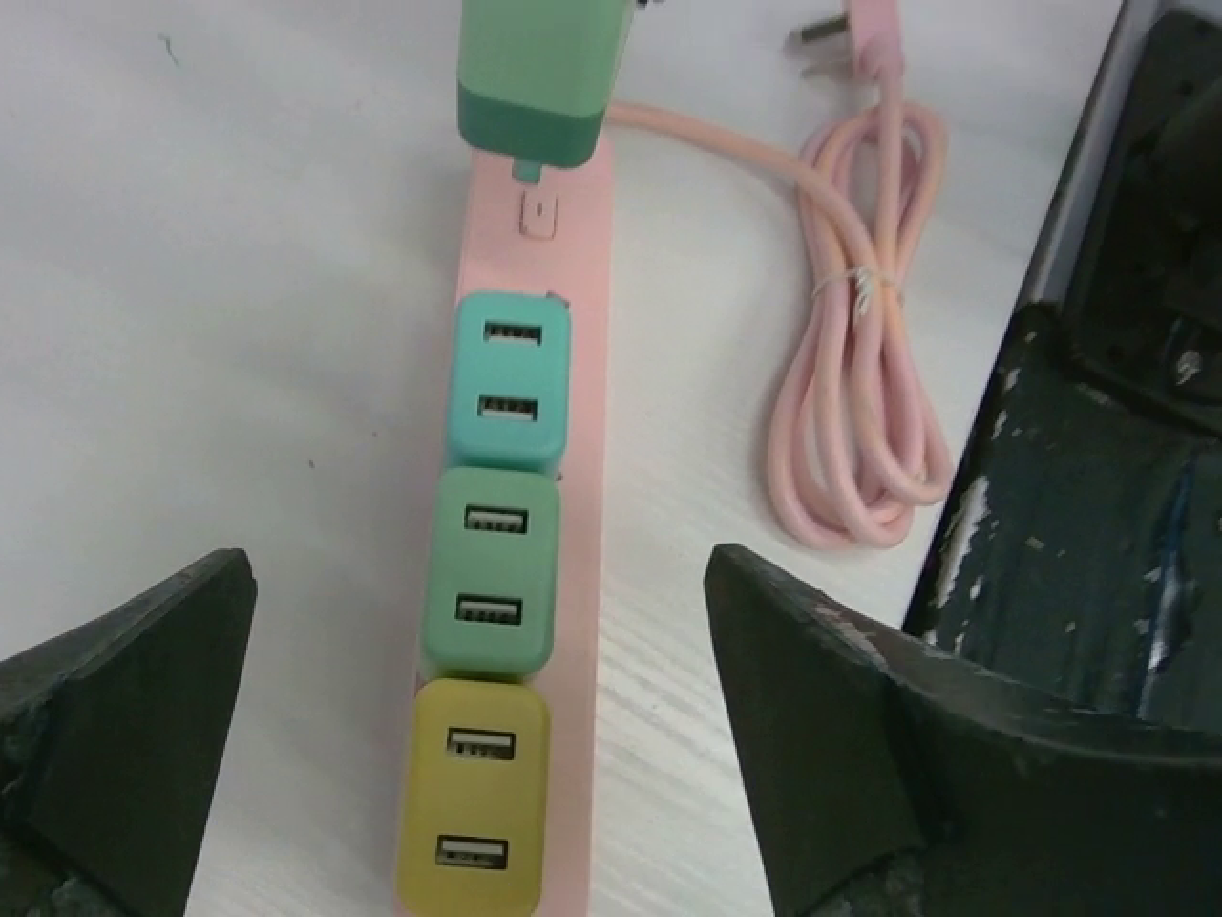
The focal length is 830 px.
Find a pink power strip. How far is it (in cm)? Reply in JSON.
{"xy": [535, 249], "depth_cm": 24.2}
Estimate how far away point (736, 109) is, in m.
0.309
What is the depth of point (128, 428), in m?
0.239
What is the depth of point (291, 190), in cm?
27.6
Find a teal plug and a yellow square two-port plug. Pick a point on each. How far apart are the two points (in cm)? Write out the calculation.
Teal plug: pixel (541, 46), depth ≈ 13.7 cm
Yellow square two-port plug: pixel (480, 734), depth ≈ 14.8 cm
Offset in the image plane ≈ 11.8 cm
Depth offset = 14.8 - 13.7 = 1.1 cm
Straight-line distance = sqrt(offset in the image plane^2 + depth offset^2) = sqrt(11.8^2 + 1.1^2) = 11.9 cm
